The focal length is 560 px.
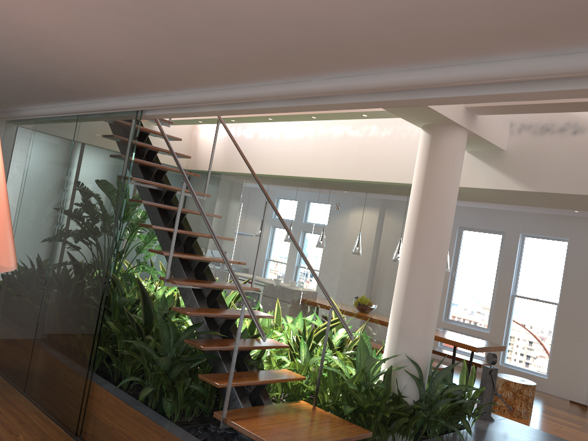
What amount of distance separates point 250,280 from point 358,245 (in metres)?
1.56

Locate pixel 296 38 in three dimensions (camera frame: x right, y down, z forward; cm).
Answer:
(1, -69, 211)

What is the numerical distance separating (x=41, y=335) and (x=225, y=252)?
275cm

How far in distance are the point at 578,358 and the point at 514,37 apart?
7711 mm

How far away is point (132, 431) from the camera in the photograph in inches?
135

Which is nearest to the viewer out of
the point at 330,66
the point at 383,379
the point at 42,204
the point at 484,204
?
the point at 330,66

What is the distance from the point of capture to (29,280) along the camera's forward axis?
4.64 m

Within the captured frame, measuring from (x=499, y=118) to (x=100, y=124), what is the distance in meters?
3.04

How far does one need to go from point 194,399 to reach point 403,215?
2.62 meters

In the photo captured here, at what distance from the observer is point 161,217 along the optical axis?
14.2 ft

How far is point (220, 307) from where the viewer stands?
3988mm

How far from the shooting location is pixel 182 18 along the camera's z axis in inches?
82.8

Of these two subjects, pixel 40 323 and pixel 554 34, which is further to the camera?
pixel 40 323

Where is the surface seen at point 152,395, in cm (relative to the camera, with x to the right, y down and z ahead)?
(-100, 123, 389)

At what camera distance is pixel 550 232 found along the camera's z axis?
869 centimetres

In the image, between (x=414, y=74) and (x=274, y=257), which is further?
(x=274, y=257)

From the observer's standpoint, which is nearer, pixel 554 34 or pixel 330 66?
pixel 554 34

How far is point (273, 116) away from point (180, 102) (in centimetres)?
199

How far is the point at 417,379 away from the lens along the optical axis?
12.4 ft

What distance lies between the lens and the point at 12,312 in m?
4.79

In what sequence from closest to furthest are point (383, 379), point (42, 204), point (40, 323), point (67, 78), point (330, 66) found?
point (330, 66), point (67, 78), point (383, 379), point (40, 323), point (42, 204)

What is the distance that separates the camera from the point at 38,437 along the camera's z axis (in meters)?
3.68

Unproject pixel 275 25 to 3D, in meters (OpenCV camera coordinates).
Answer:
(-0.07, -0.71, 2.02)
